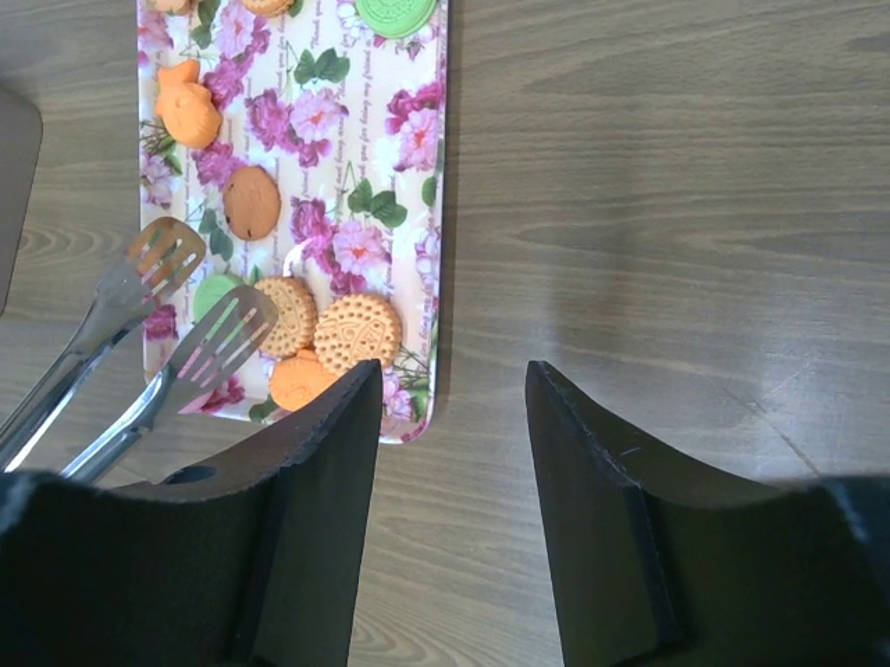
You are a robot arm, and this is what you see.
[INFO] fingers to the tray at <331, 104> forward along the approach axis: 21 cm
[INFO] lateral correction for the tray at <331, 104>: Left
